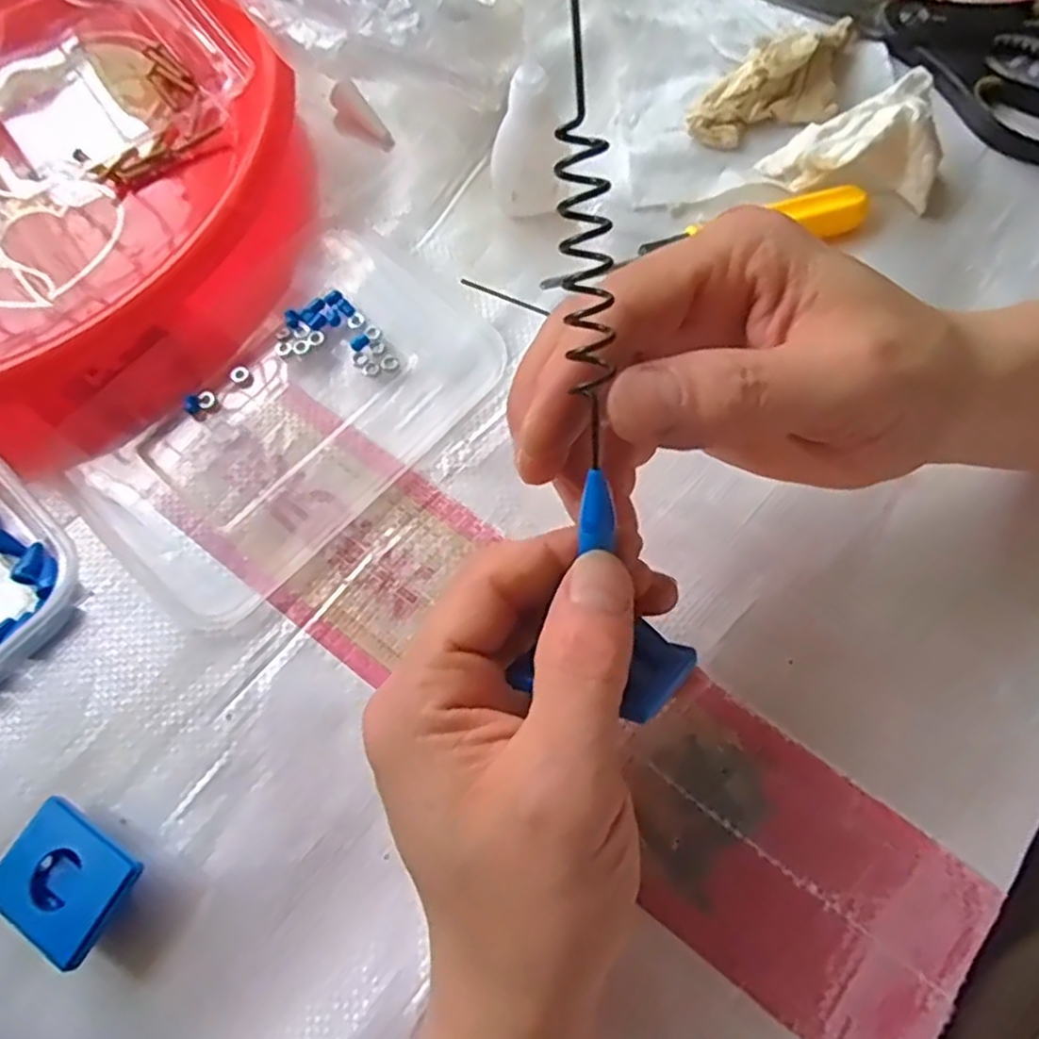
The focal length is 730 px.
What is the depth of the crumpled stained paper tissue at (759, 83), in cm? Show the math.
Endpoints: (688, 131), (851, 20)
Real size ≈ 9.1 cm
Size in pixels = sqrt((851 - 688)^2 + (131 - 20)^2) = 197 px
Distance from the camera = focal length * real size / size in pixels = 730 * 9.1 / 197 = 33.7 cm
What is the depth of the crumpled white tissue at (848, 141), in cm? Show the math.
Endpoints: (755, 169), (931, 75)
Real size ≈ 8.8 cm
Size in pixels = sqrt((931 - 755)^2 + (169 - 75)^2) = 200 px
Distance from the camera = focal length * real size / size in pixels = 730 * 8.8 / 200 = 32.1 cm
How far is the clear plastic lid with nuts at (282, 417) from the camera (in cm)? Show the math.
Endpoints: (128, 572), (445, 283)
Real size ≈ 17.6 cm
Size in pixels = sqrt((445 - 128)^2 + (572 - 283)^2) = 429 px
Distance from the camera = focal length * real size / size in pixels = 730 * 17.6 / 429 = 29.9 cm
